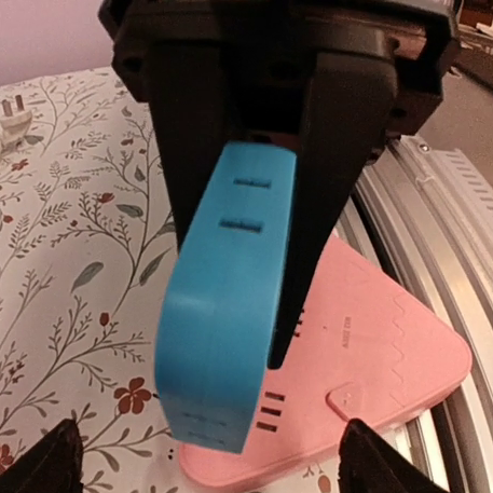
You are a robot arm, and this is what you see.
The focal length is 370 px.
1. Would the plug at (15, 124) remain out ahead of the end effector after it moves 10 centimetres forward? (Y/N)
Y.
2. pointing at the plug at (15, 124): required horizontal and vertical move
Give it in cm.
left: 19, then up: 7
